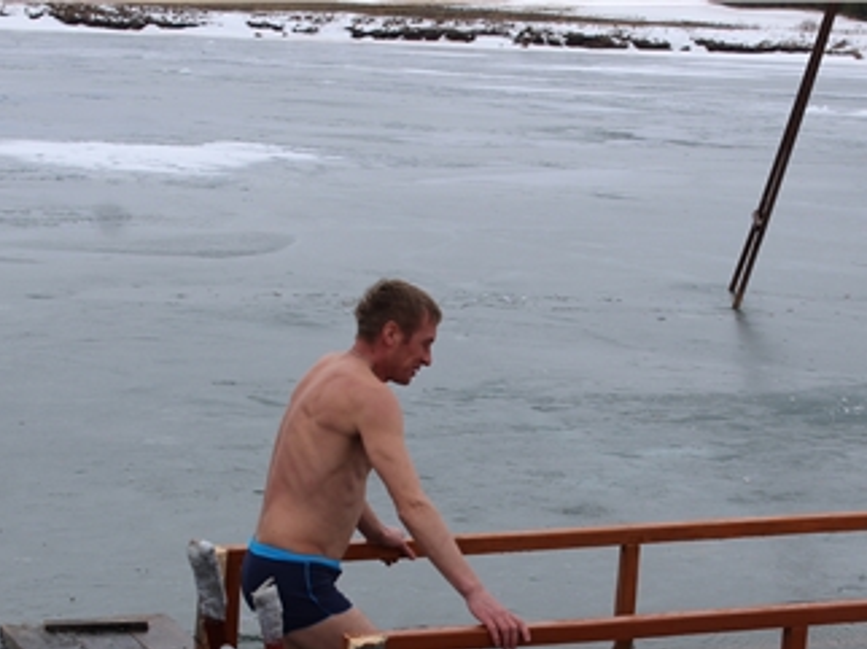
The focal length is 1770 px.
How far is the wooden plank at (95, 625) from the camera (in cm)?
622.3
